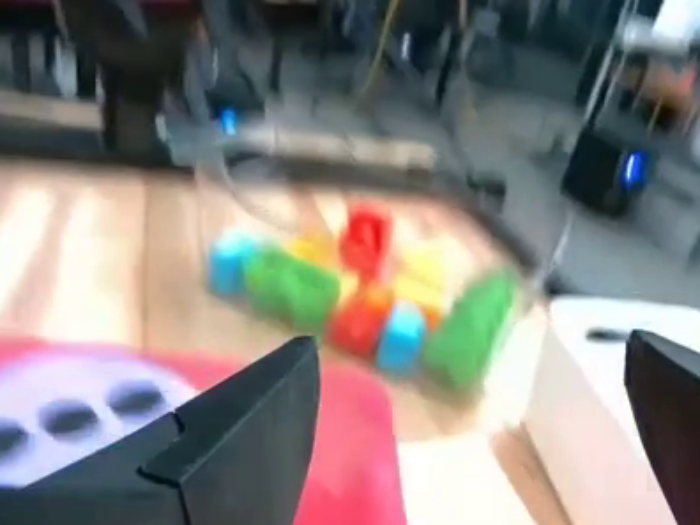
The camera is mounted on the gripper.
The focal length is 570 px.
Query: So how far away from us is pixel (x=612, y=103) in this picture? Give it in metres. Round it. Use a full sentence.
Result: The depth of pixel (x=612, y=103) is 3.6 m.
Query: So how far away from us is pixel (x=494, y=99) in this picture? Give it in metres. Round it. Use a full sentence.
Result: The depth of pixel (x=494, y=99) is 5.1 m.
Query: So how far away from us is pixel (x=232, y=336) in this picture? Give it in metres. Round it. Use a full sentence.
Result: The depth of pixel (x=232, y=336) is 0.4 m.
